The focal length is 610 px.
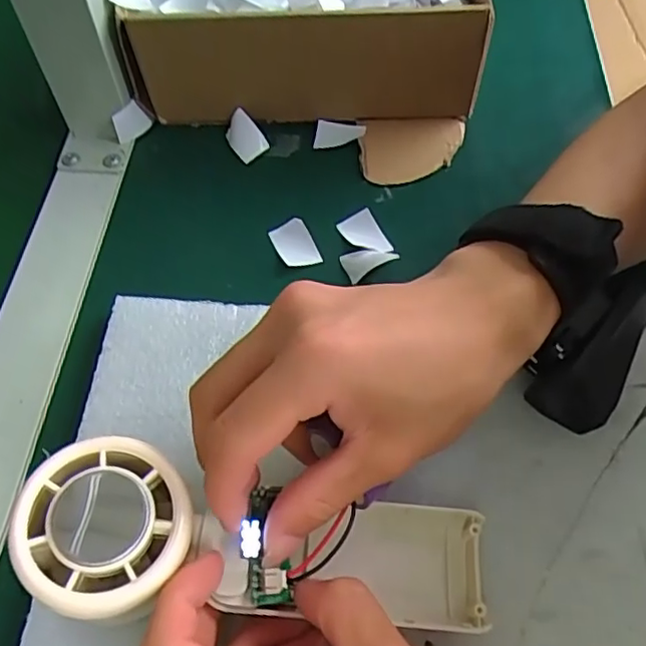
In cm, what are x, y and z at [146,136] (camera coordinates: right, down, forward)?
(-10.8, -11.5, 37.7)

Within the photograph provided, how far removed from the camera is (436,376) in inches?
7.85

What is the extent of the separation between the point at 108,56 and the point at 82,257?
0.111m

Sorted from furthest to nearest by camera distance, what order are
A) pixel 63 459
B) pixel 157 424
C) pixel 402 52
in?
pixel 402 52 → pixel 157 424 → pixel 63 459

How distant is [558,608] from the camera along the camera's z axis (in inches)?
9.24

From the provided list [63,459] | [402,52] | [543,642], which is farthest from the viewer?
[402,52]

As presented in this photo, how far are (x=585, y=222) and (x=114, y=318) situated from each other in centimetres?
21.3

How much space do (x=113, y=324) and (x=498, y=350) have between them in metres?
0.181

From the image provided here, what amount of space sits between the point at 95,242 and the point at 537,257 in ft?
0.762

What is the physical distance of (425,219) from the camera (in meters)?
0.339

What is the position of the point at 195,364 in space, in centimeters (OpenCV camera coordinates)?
(-5.9, 1.9, 28.5)

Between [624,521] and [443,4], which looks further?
[443,4]

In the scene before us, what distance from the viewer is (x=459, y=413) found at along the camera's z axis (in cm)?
20.8

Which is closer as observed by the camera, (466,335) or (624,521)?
(466,335)

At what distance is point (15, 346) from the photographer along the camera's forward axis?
0.998 ft

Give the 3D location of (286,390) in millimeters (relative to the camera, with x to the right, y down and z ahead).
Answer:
(-11, 20, 181)

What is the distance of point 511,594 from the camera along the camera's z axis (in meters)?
0.237

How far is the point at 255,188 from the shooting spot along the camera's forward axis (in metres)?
0.355

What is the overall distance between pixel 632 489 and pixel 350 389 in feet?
0.489

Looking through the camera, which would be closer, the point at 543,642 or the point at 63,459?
the point at 63,459

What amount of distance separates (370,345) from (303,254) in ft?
0.486

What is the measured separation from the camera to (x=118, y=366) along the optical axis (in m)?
0.283

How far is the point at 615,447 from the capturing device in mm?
269
